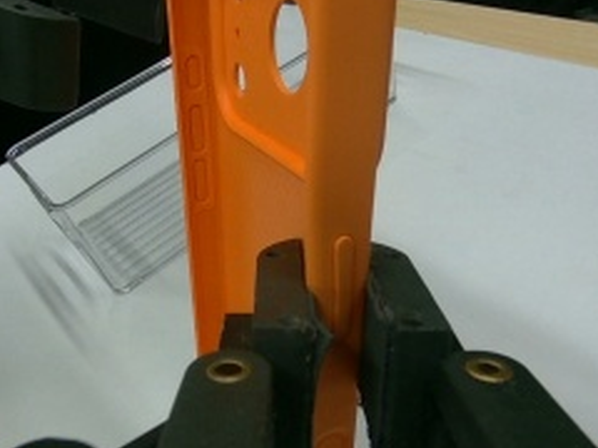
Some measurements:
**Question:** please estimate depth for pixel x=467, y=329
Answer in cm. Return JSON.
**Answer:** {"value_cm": 25.2}

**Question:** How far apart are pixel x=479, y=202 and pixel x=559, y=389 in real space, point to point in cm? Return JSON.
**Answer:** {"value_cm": 12.1}

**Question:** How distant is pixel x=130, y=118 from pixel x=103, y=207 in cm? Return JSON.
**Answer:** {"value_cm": 7.2}

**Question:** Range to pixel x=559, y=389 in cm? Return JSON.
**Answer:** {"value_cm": 22.1}

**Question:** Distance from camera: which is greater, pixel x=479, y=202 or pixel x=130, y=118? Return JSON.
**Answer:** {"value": "pixel x=130, y=118"}

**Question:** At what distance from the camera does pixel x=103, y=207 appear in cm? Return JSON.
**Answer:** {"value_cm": 39.5}

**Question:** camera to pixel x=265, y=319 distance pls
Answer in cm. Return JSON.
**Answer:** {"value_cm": 7.1}

